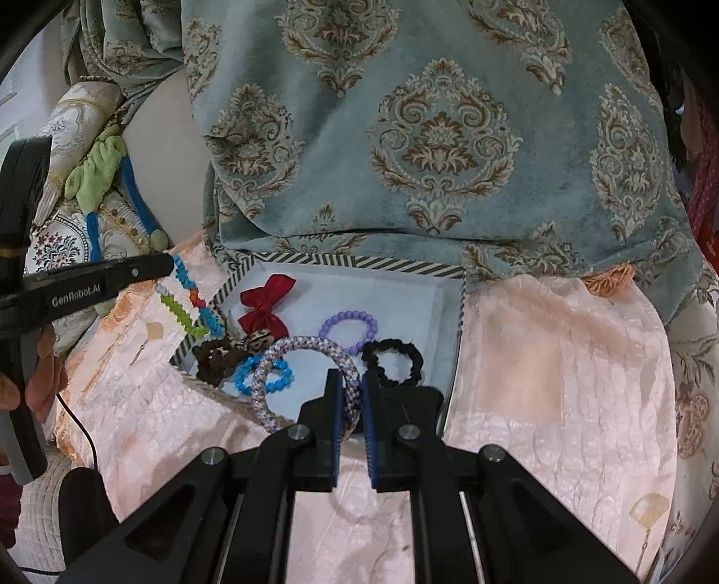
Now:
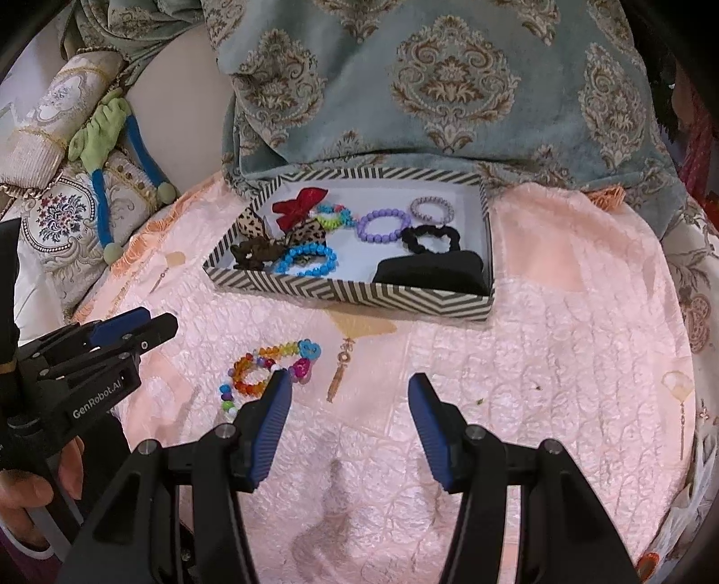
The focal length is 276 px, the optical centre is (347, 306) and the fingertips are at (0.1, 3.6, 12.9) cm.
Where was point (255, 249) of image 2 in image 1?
[215, 353]
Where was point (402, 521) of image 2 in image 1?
out of view
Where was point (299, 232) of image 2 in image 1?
[256, 344]
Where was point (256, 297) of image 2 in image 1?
[216, 403]
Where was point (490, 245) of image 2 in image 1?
[455, 373]
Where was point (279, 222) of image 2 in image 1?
[241, 321]
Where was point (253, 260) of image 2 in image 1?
[213, 364]
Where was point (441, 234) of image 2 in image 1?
[405, 352]
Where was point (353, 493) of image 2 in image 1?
out of view
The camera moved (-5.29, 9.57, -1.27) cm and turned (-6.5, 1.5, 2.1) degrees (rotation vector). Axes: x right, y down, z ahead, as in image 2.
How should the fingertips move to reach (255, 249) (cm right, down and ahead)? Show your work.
Same point in image 1: (215, 353)
Lens distortion: too large to triangulate
Estimated depth ≈ 31.1 cm
Right of the camera ≈ -11.0 cm
Down from the camera ≈ -6.8 cm
From the fingertips = (right, down, depth) - fingertips = (-11.0, -6.8, 31.1) - (0.1, 3.6, 12.9) = (-11.1, -10.4, 18.2) cm
Between the fingers? no
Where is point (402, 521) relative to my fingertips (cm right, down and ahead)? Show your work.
Same point in image 1: out of view, so can't triangulate
Estimated depth ≈ 13.7 cm
Right of the camera ≈ 3.6 cm
Down from the camera ≈ 14.0 cm
From the fingertips = (right, down, depth) - fingertips = (3.6, 14.0, 13.7) - (0.1, 3.6, 12.9) = (3.5, 10.4, 0.8) cm
Between the fingers? no
